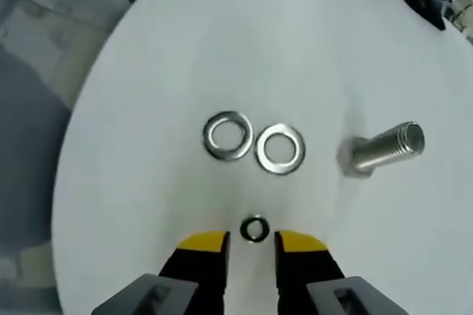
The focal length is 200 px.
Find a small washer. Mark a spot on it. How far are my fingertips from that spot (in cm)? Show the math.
Where the fingertips would meet: at (251, 235), depth ≈ 12.5 cm
Small washer: at (246, 229), depth ≈ 12.4 cm
Ahead = object depth − fingertip depth = 12.4 − 12.5 = -0.1 cm
Right of the fingertips ≈ -0.3 cm
Down from the fingertips ≈ -0.6 cm
Total distance = √(ahead² + right² + down²) = √((-0.1)² + (-0.3)² + (-0.6)²) = 0.7 cm
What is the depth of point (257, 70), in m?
0.152
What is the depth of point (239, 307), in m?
0.109
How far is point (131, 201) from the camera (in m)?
0.127
